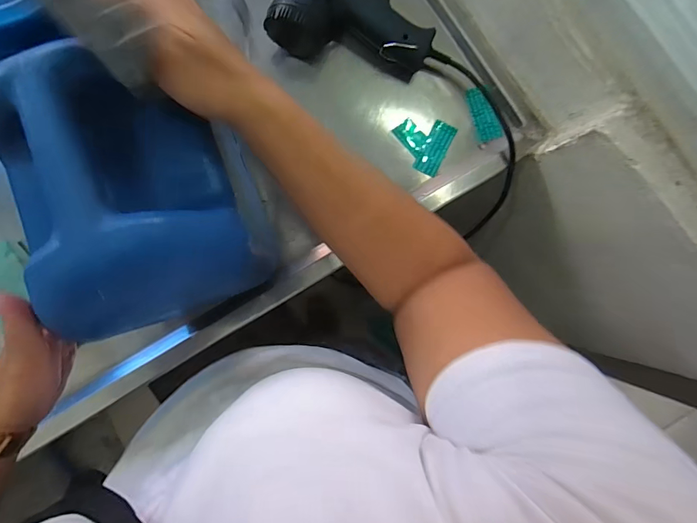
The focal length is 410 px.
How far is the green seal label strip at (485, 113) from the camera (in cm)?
48.9
